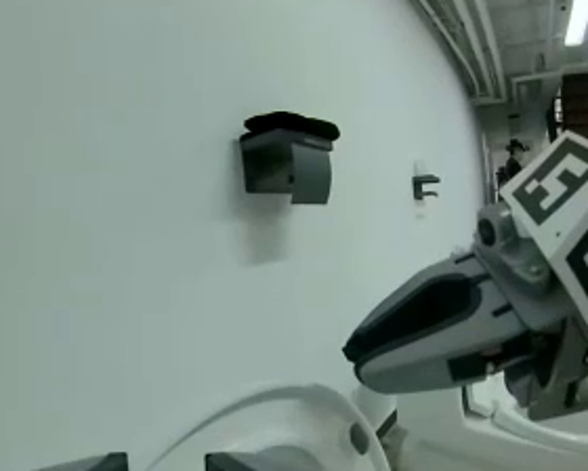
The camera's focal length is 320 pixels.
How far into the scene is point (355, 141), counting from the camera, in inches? approx. 42.7 inches
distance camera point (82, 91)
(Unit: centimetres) approx. 38.6 centimetres
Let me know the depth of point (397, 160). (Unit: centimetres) approx. 142.0 centimetres
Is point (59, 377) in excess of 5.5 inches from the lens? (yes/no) yes
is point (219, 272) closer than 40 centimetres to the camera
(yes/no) no
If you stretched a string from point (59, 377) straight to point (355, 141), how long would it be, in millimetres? approx. 1040 millimetres
